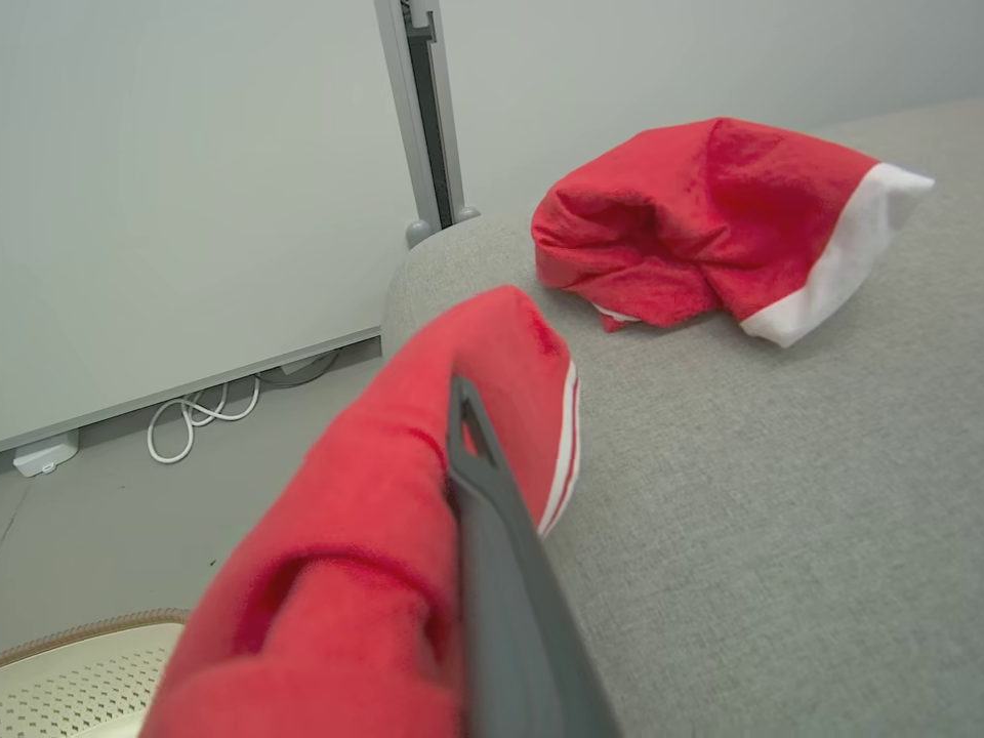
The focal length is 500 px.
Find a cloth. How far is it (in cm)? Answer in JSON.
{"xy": [734, 216], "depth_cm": 25.9}
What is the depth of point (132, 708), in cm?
49.1
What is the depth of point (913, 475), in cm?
20.0
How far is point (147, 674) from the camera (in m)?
0.471
